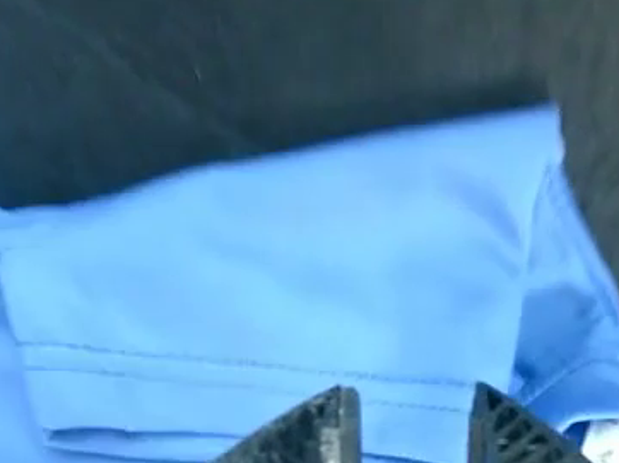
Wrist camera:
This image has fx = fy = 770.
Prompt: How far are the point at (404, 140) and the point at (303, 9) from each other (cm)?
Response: ~3.9 cm

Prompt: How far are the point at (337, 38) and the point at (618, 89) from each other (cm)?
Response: ~6.8 cm

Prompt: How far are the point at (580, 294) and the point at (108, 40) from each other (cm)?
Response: ~12.8 cm

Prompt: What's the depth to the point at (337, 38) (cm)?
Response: ~18.7 cm

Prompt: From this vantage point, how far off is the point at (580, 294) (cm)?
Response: ~18.2 cm

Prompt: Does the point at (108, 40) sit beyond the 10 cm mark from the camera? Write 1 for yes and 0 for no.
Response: 1

